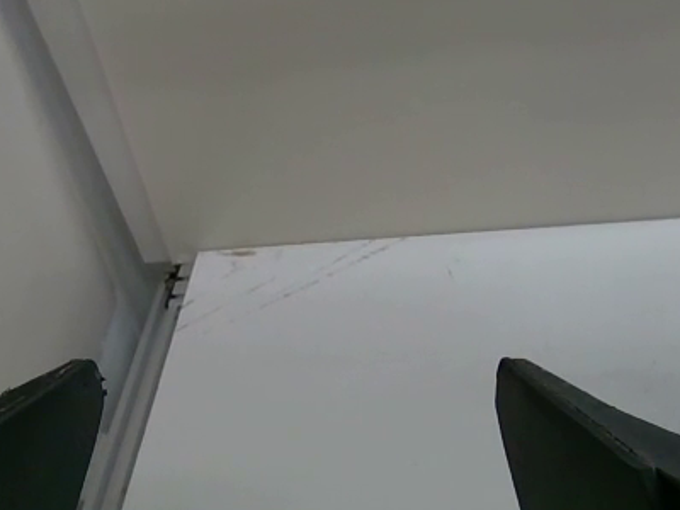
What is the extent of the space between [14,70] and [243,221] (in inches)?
10.87

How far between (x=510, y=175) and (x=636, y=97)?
0.136m

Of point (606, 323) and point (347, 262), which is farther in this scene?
point (347, 262)

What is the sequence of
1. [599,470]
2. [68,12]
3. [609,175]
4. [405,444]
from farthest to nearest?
[609,175]
[68,12]
[405,444]
[599,470]

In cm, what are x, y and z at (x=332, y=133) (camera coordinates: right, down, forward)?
(-0.8, -12.1, 68.0)

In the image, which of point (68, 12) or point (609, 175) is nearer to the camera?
point (68, 12)

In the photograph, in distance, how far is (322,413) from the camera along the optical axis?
592 millimetres

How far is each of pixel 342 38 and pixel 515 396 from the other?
1.743 ft

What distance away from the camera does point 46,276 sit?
643mm

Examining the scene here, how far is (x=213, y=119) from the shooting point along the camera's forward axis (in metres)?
0.678

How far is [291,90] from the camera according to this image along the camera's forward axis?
65.3cm

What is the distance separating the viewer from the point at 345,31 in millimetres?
612

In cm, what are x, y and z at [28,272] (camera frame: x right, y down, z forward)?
(-29.2, 1.7, 61.0)

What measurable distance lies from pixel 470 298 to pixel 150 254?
386 mm

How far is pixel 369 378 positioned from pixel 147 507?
0.226 metres

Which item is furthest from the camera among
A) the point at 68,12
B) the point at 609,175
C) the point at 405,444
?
the point at 609,175

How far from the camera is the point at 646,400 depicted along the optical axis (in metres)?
0.561

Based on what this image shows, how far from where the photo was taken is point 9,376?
567mm

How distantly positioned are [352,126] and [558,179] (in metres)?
0.220

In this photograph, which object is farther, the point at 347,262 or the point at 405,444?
the point at 347,262

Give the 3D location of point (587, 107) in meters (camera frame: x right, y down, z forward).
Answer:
(0.234, -0.139, 0.647)

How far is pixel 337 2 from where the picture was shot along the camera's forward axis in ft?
1.952

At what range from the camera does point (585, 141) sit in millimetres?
670
